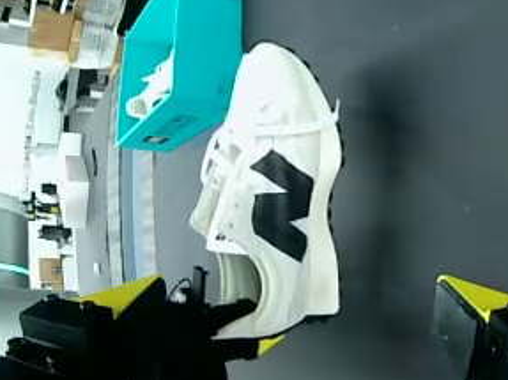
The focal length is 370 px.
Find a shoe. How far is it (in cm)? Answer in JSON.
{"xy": [271, 161], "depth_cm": 32.6}
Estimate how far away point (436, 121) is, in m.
0.370
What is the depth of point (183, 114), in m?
0.650
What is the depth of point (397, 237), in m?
0.391
